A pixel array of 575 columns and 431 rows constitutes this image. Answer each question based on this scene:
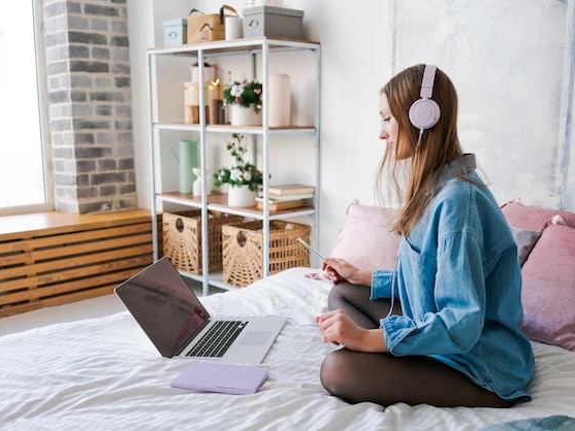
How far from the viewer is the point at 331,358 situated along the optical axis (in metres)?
1.58

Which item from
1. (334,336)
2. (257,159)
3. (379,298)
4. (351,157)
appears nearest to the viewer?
(334,336)

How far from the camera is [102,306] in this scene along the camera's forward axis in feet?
12.5

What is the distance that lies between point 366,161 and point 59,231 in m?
1.86

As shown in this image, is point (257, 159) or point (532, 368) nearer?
point (532, 368)

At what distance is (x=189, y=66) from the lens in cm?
431

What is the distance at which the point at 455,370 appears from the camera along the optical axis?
59.7 inches

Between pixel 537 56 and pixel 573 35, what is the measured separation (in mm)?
158

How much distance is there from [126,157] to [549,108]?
287cm

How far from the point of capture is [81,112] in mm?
4200

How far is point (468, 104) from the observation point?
280 centimetres

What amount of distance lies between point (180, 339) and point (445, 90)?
1.04 meters

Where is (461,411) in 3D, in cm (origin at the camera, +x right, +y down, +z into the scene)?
(40, 45, 148)

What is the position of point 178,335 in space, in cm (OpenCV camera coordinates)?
(-33, 36, 193)

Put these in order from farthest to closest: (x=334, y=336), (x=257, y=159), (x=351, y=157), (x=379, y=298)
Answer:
(x=257, y=159), (x=351, y=157), (x=379, y=298), (x=334, y=336)

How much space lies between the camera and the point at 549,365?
1.73m

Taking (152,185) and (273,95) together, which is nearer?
(273,95)

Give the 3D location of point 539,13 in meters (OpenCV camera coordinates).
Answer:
(0.98, -0.79, 2.53)

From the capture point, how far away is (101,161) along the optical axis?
171 inches

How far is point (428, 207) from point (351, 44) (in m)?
1.94

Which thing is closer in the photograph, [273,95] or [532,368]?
[532,368]

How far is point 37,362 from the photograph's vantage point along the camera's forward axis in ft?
5.81

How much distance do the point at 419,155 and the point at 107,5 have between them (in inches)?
128
